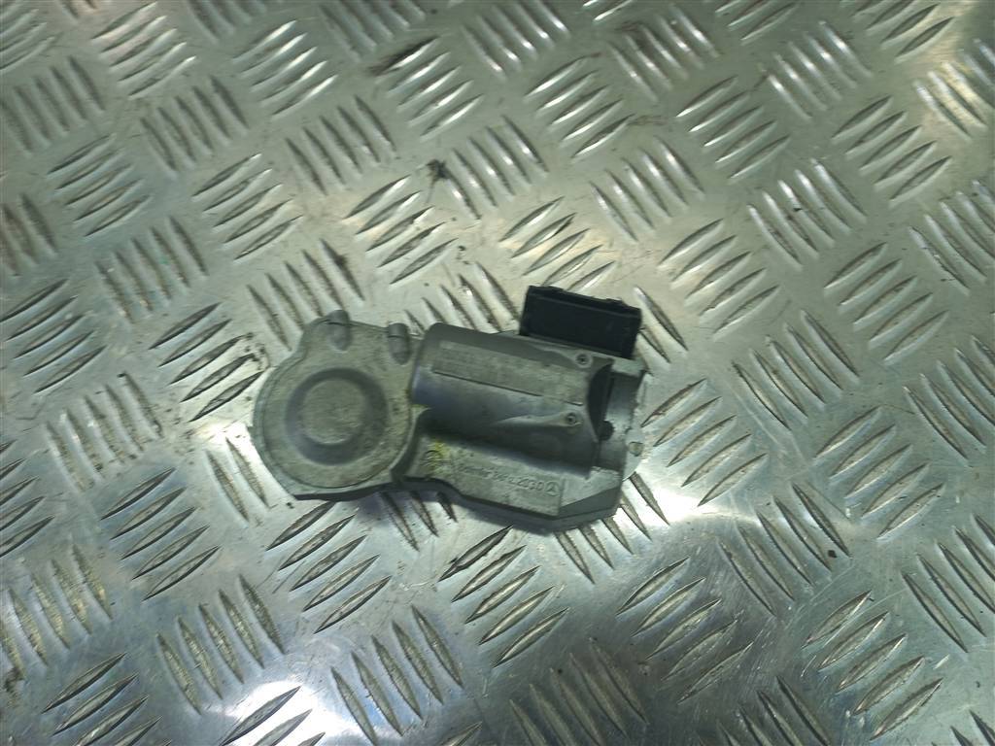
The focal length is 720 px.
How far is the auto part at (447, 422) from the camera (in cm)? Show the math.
Edge pixels: (256, 398), (640, 442)
Physical span ≈ 12.0 cm
Span in pixels = √((640 − 256)² + (442 − 398)²) = 387 px
Depth = focal length × physical span / span in pixels = 720 × 12.0 / 387 = 22.3 cm
